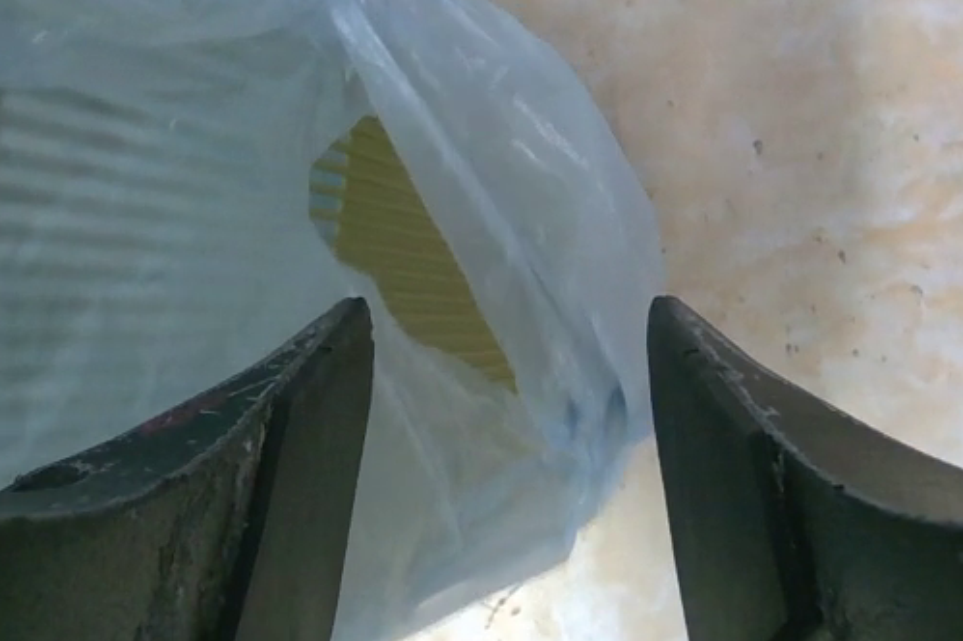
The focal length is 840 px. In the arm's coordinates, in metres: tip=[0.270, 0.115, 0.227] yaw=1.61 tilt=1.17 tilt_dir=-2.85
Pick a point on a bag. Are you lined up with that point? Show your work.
Bag: pixel (112, 124)
Spot straight below the gripper: (785, 361)
Offset right in the picture ≈ -0.044 m
Offset up in the picture ≈ 0.028 m
Picture right, in the arm's axes = (cos(yaw), sin(yaw)) = (cos(1.61), sin(1.61)) = (-0.039, 0.999)
Picture up, in the arm's axes = (-sin(yaw), cos(yaw)) = (-0.999, -0.039)
Move = offset right * picture right + offset up * picture up = -0.044 * (-0.039, 0.999) + 0.028 * (-0.999, -0.039) = (-0.026, -0.045) m
Goal = tip + move = (0.270, 0.115) + (-0.026, -0.045) = (0.244, 0.070) m
Distance to move = sqrt((-0.026)^2 + (-0.045)^2) = 0.052 m
Lined up (within 0.02 m)? 0.052 >= 0.02, so no
